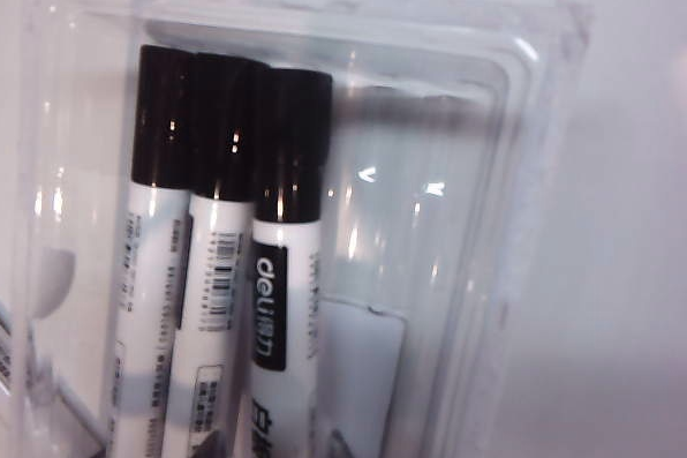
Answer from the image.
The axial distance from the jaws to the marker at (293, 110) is 38 mm.
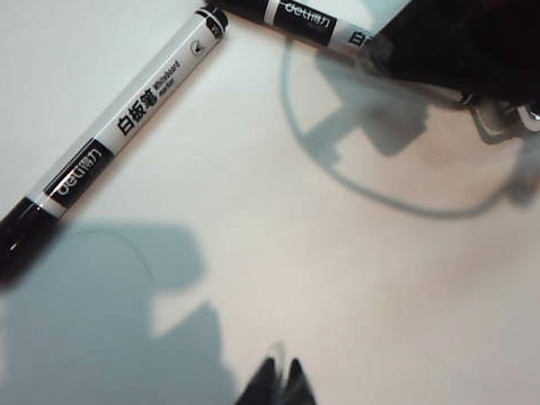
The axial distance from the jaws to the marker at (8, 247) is 90 mm.
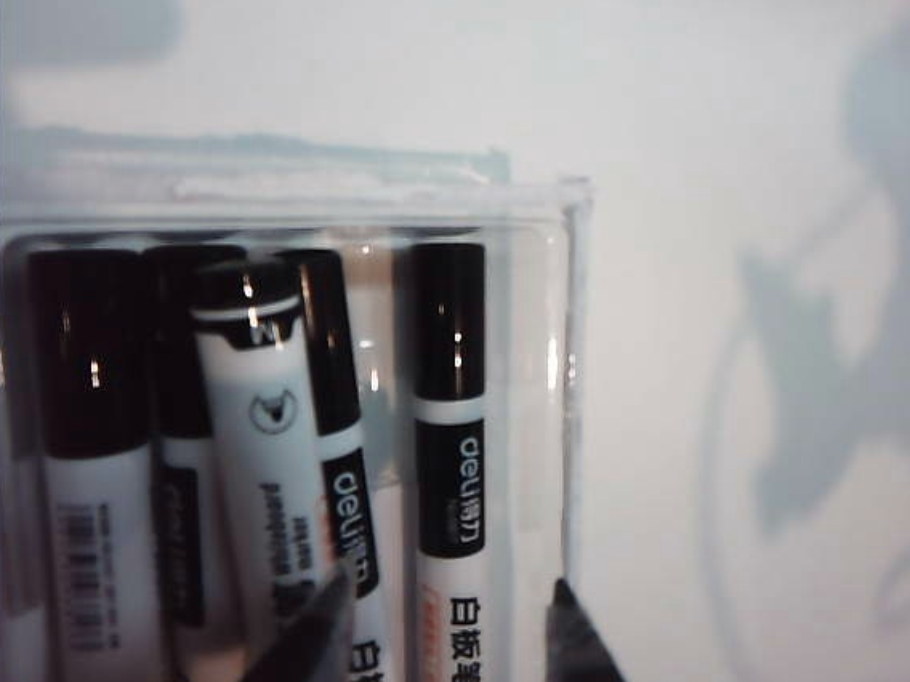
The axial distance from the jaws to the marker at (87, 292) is 31 mm.
